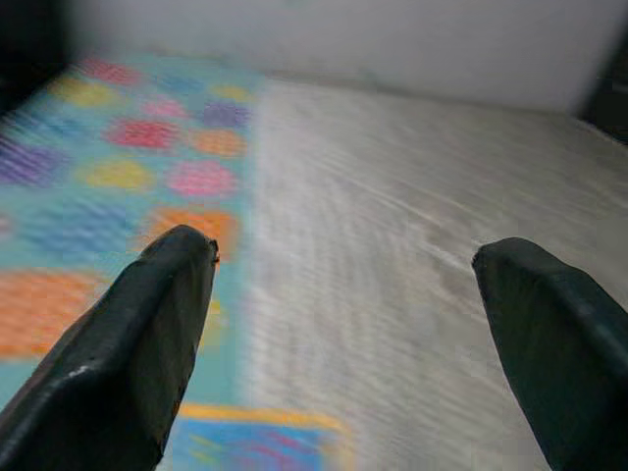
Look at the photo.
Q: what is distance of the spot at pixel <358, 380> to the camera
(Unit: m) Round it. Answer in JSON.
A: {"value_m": 0.44}
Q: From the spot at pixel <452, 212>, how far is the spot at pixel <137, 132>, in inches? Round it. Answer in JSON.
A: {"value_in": 27}
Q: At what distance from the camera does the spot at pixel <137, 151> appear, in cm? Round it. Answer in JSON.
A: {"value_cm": 79}
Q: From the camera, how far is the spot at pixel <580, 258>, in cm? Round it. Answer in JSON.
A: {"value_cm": 73}
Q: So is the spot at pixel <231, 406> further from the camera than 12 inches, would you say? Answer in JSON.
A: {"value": true}
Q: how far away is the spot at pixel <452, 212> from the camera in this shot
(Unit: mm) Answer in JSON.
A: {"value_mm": 785}
